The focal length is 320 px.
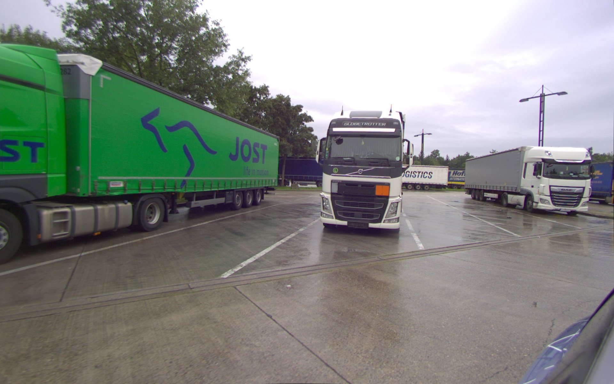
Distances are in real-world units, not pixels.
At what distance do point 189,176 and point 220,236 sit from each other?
3.05m

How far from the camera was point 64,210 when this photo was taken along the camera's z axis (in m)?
6.58

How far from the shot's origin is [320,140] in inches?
397

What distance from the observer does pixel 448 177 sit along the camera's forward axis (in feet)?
165

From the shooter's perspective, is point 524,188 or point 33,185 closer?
point 33,185

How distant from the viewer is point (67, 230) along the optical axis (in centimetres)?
656

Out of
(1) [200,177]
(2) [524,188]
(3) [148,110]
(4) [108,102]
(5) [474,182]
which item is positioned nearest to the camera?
(4) [108,102]

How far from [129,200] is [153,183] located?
76 cm

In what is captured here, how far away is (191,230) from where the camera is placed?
9162mm

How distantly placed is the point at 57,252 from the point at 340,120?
7.57m

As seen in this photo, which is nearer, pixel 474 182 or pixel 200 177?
pixel 200 177

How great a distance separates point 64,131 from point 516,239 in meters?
12.1

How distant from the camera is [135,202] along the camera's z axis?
848cm

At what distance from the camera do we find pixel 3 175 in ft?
17.8

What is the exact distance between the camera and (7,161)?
544cm

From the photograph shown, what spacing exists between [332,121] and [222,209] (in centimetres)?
699

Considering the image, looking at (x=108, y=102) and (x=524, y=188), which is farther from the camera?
(x=524, y=188)

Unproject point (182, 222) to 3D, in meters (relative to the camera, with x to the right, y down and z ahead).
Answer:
(-3.96, 1.07, 10.42)

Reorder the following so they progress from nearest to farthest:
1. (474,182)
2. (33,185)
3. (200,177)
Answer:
(33,185) < (200,177) < (474,182)

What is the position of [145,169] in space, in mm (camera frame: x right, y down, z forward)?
(-4267, -485, 8595)

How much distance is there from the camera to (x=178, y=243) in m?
7.46

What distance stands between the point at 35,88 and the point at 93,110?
117cm

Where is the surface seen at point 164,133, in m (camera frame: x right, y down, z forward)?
(-4.03, -1.53, 9.26)
